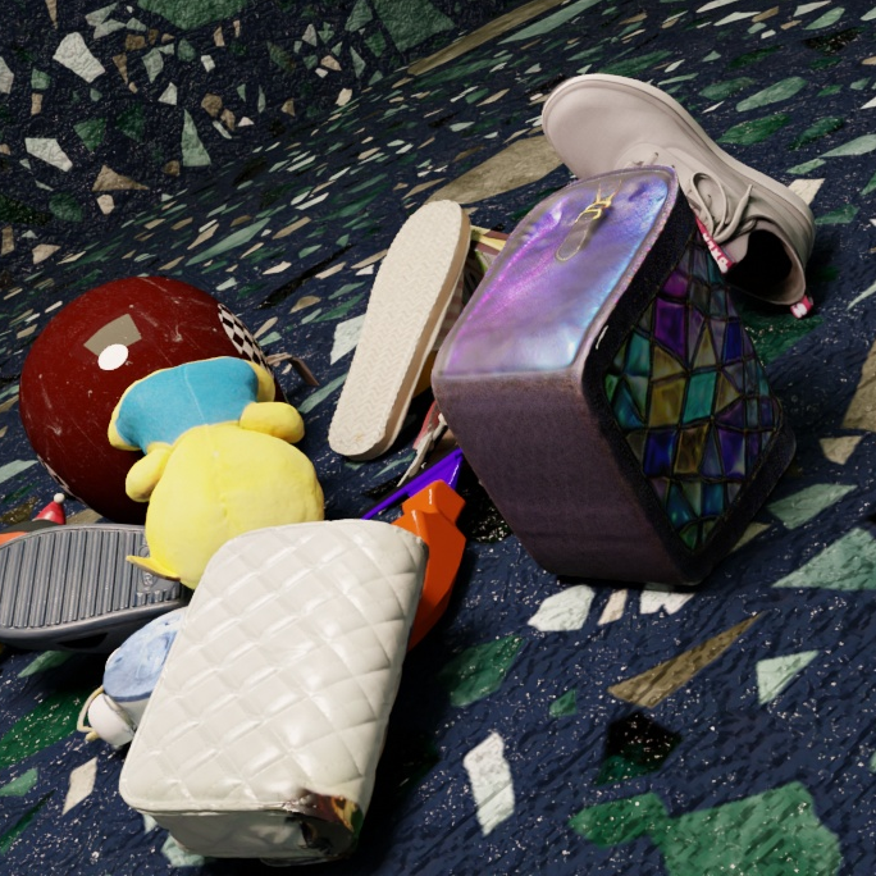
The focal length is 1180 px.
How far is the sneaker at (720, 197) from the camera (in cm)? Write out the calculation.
Edge pixels: (541, 112), (811, 301)
Physical size parallel to the image plane ≈ 25.8 cm
Size in the image = √((811 - 541)² + (301 - 112)²) = 330 px
Distance = focal length · physical size / size in the image = 1180 · 25.8 / 330 = 92.3 cm
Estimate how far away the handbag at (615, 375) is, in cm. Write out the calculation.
Edge pixels: (520, 221), (697, 584)
Physical size parallel to the image plane ≈ 25.2 cm
Size in the image = √((697 - 520)² + (584 - 221)²) = 404 px
Distance = focal length · physical size / size in the image = 1180 · 25.2 / 404 = 73.6 cm
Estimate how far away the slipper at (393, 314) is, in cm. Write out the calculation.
Edge pixels: (447, 199), (367, 459)
Physical size parallel to the image plane ≈ 24.9 cm
Size in the image = √((447 - 367)² + (459 - 199)²) = 272 px
Distance = focal length · physical size / size in the image = 1180 · 24.9 / 272 = 108.0 cm
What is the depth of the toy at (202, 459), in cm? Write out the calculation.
Edge pixels: (139, 379), (197, 587)
Physical size parallel to the image plane ≈ 16.1 cm
Size in the image = √((197 - 139)² + (587 - 379)²) = 216 px
Distance = focal length · physical size / size in the image = 1180 · 16.1 / 216 = 88.0 cm
